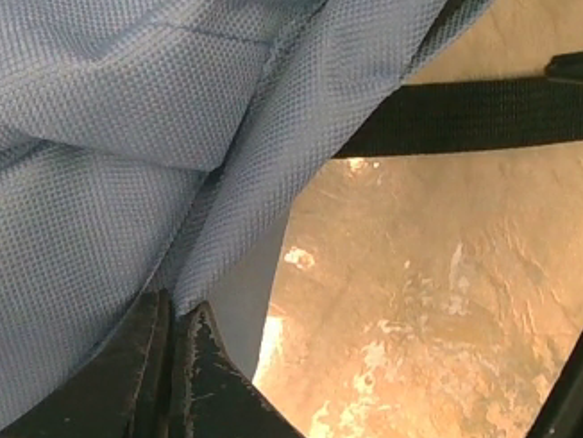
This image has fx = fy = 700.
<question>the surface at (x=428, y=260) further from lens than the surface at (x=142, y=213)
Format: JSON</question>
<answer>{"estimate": true}</answer>
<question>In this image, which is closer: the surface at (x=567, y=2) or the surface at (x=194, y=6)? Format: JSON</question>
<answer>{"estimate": "surface at (x=194, y=6)"}</answer>
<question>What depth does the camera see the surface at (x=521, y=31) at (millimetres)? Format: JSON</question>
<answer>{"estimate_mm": 269}</answer>
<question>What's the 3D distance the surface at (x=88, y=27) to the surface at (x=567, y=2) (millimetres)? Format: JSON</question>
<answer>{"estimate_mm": 206}</answer>
